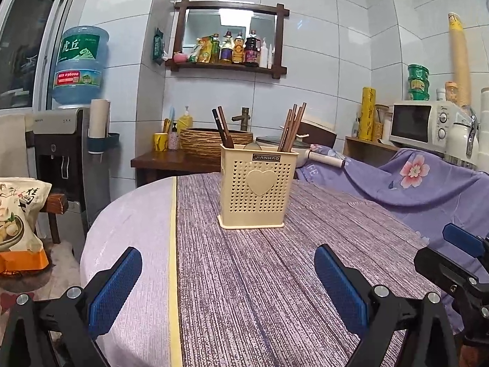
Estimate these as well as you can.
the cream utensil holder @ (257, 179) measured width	133 mm
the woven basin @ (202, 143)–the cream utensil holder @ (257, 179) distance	637 mm
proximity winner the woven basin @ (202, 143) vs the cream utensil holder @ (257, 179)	The cream utensil holder
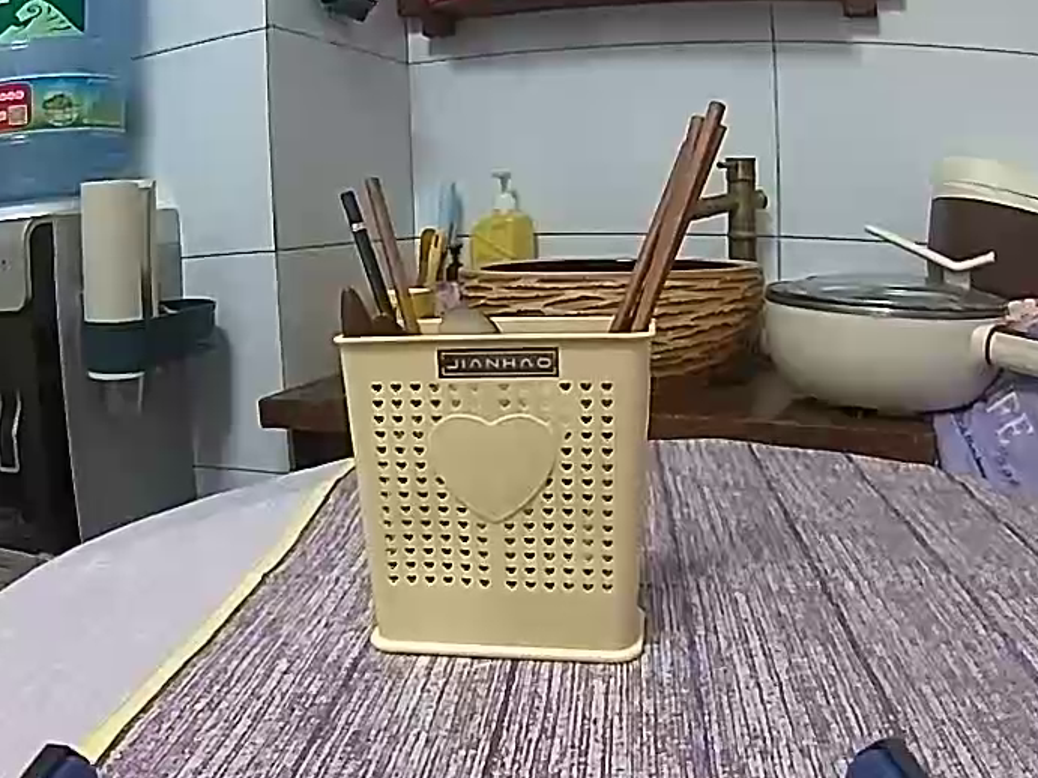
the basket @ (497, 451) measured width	131 mm
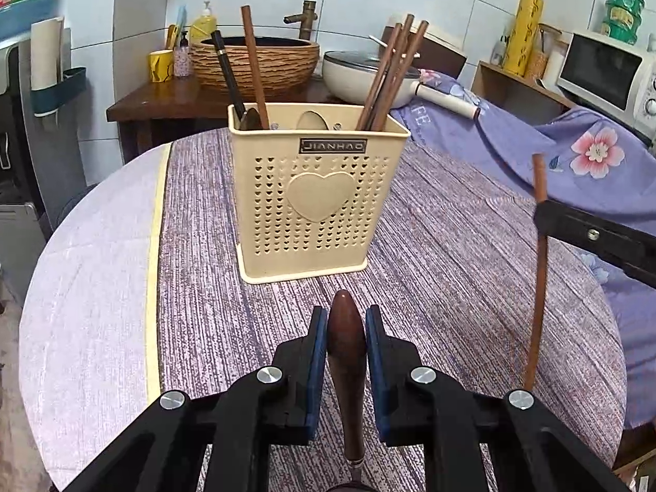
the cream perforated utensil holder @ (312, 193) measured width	130 mm
